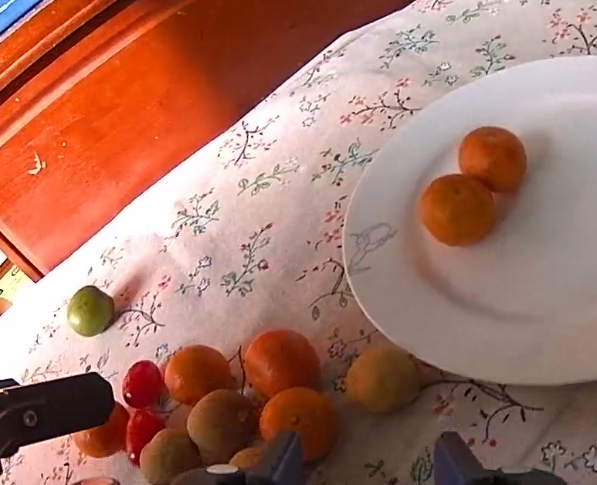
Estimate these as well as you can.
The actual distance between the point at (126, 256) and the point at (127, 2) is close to 18.7 cm.
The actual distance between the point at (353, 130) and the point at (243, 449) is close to 22.8 cm.
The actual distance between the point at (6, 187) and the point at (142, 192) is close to 11.4 cm.
